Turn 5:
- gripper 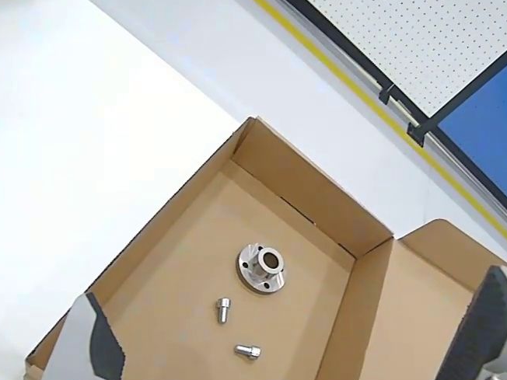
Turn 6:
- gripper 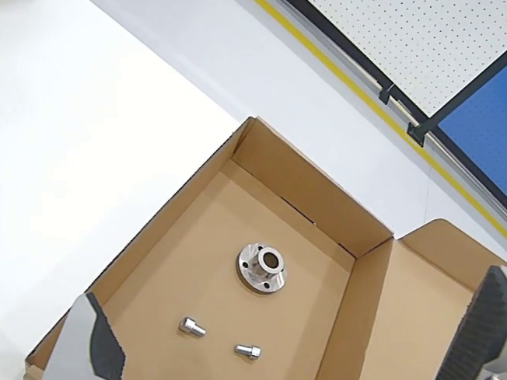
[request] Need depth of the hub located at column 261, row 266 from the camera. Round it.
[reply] ~35 cm.
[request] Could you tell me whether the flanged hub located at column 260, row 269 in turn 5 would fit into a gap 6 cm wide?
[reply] Yes.
